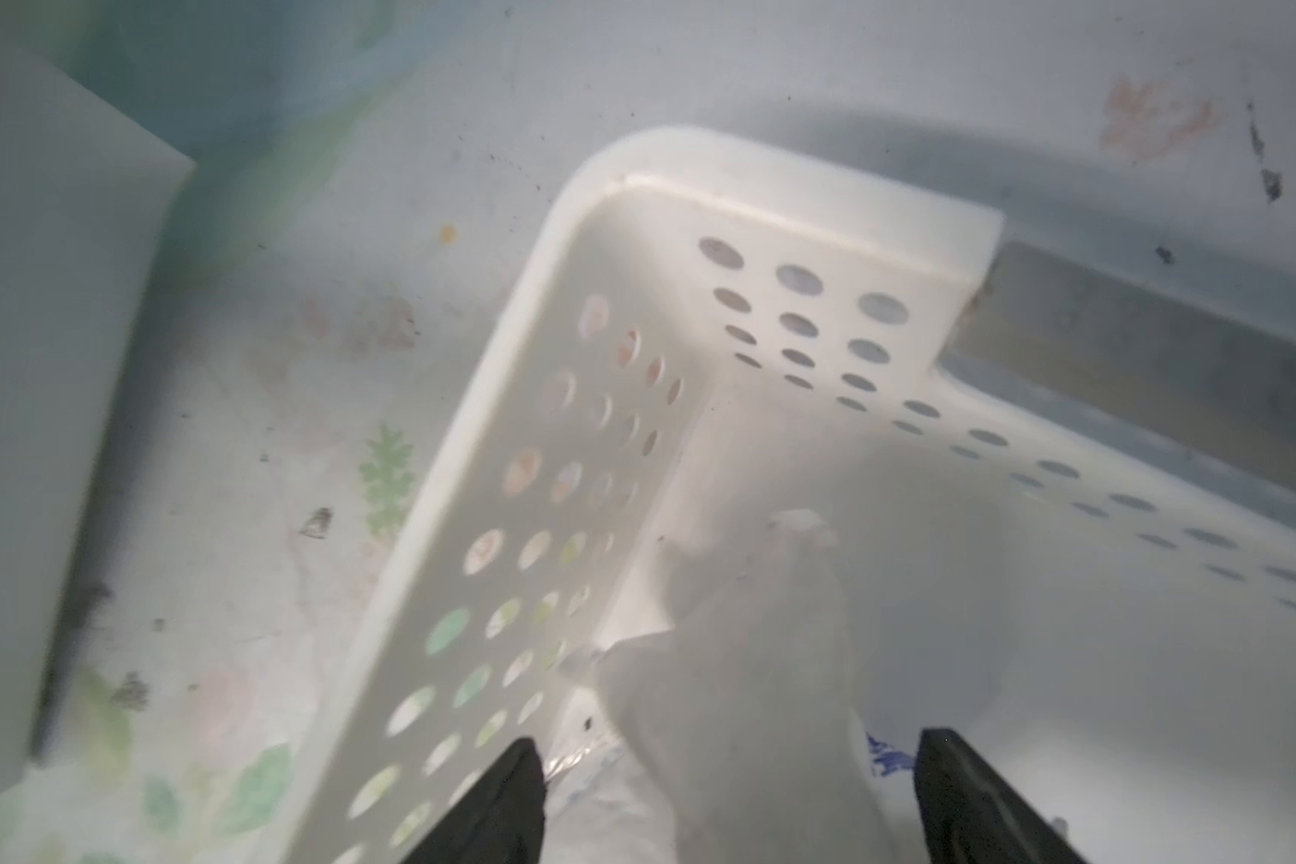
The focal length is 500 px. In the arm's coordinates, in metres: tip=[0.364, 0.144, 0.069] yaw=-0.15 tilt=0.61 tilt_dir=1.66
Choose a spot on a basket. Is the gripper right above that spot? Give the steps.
Basket: at (1160, 653)
Where the gripper would land: (755, 676)
Error right in the image ≈ 0.106 m
Error up in the image ≈ 0.011 m
Image right, in the arm's axes = (cos(yaw), sin(yaw)) = (cos(-0.15), sin(-0.15)) = (0.989, -0.149)
Image up, in the arm's axes = (-sin(yaw), cos(yaw)) = (0.149, 0.989)
Move = error right × image right + error up × image up = 0.106 × (0.989, -0.149) + 0.011 × (0.149, 0.989) = (0.106, -0.005) m
New position = tip + move = (0.364, 0.144) + (0.106, -0.005) = (0.470, 0.139) m
Length of the move = √(0.106² + (-0.005)²) = 0.106 m
Lined up (within 0.02 m)? 0.106 ≥ 0.02, so no
